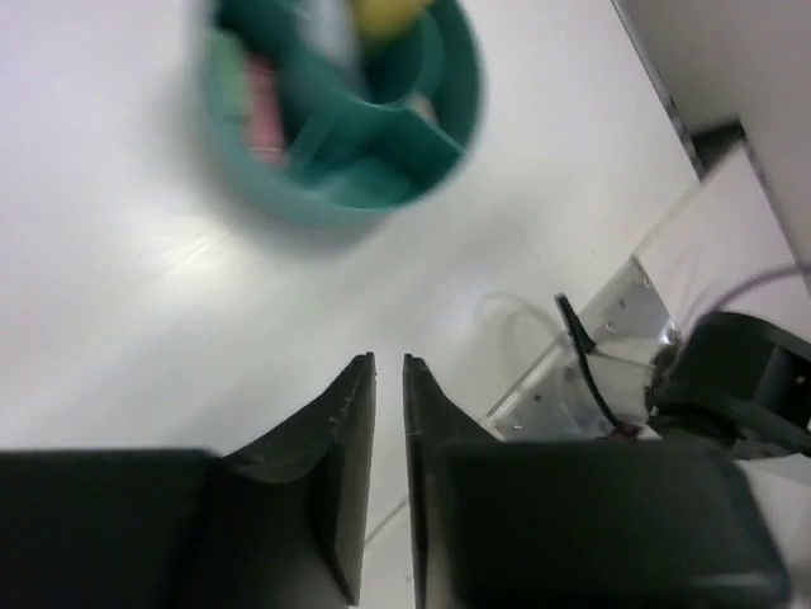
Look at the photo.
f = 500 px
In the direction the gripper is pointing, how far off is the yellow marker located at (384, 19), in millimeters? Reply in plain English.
The remaining forward travel before the fingers are even with the yellow marker located at (384, 19) is 165mm.

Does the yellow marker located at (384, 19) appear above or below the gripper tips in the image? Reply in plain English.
The yellow marker located at (384, 19) appears above the gripper tips in the image.

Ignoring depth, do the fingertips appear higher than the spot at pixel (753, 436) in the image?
Yes.

